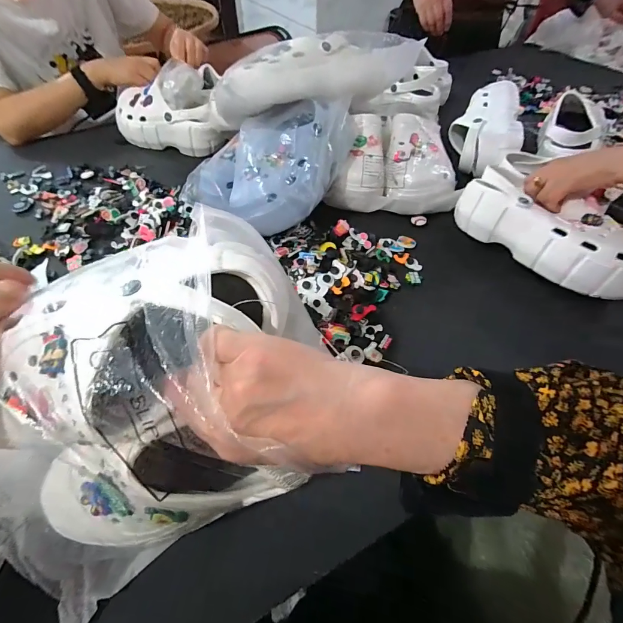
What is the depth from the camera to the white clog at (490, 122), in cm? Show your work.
Edge pixels: (480, 88), (480, 176)
Actual size across the line of sight ≈ 17.8 cm
Size in the image = 176 - 88 = 88 px
Focal length ≈ 350 px
Distance from the camera = focal length × actual size / size in the image = 350 × 17.8 / 88 = 70.8 cm
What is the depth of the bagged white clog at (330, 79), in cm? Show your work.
Edge pixels: (210, 96), (422, 48)
Actual size across the line of sight ≈ 36.3 cm
Size in the image = √((422 - 210)² + (96 - 48)²) = 217 px
Distance from the camera = focal length × actual size / size in the image = 350 × 36.3 / 217 = 58.5 cm
